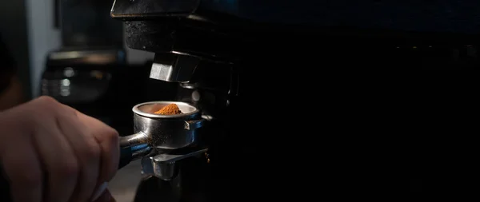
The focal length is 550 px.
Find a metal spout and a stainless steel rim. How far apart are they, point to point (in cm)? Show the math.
Metal spout: pixel (174, 67), depth: about 55.0 cm
Stainless steel rim: pixel (165, 116), depth: about 54.6 cm
Gap across the image: about 5.0 cm
Depth gap = 55.0 - 54.6 = 0.4 cm
Total distance = sqrt(gap across the image^2 + depth gap^2) = sqrt(5.0^2 + 0.4^2) = 5.0 cm
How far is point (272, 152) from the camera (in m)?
0.612
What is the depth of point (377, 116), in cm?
61.3
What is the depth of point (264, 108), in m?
0.599
